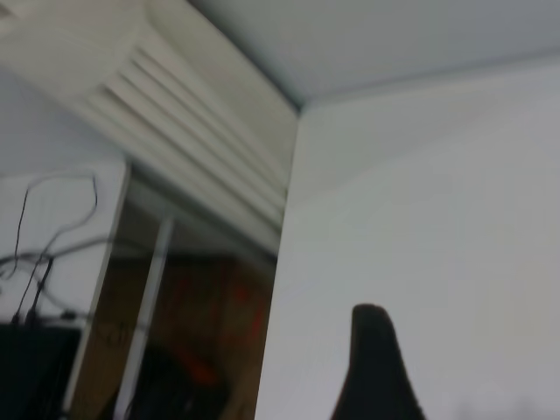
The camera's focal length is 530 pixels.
The spot at pixel x=142, y=220 sits 1.178 m from the camera.
Of the two, the spot at pixel x=204, y=115 and the spot at pixel x=48, y=57, the one nearest the camera is the spot at pixel x=48, y=57.
The distance of the spot at pixel x=48, y=57 from the spot at pixel x=204, y=115 is about 0.196 m.
